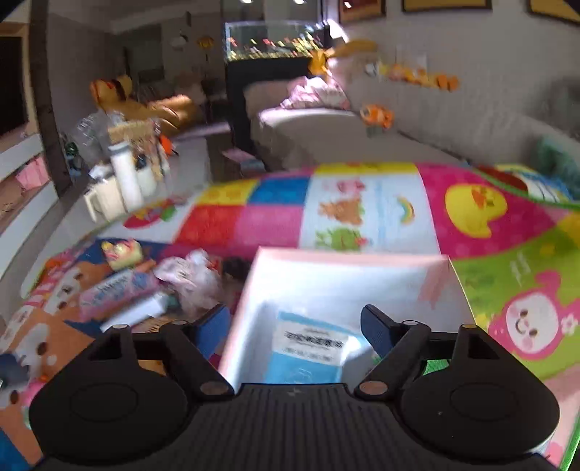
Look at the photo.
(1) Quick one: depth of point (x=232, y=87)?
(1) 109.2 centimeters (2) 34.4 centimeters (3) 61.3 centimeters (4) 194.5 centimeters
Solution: (4) 194.5 centimeters
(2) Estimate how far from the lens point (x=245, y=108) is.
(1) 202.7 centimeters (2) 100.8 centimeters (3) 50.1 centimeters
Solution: (1) 202.7 centimeters
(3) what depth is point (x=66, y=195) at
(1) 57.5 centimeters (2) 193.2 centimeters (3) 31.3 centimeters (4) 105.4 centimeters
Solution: (2) 193.2 centimeters
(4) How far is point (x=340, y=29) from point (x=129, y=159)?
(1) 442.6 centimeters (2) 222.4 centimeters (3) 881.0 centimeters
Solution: (2) 222.4 centimeters
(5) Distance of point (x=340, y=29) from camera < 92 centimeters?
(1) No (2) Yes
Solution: (1) No
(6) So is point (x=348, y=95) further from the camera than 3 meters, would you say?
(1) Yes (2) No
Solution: (2) No
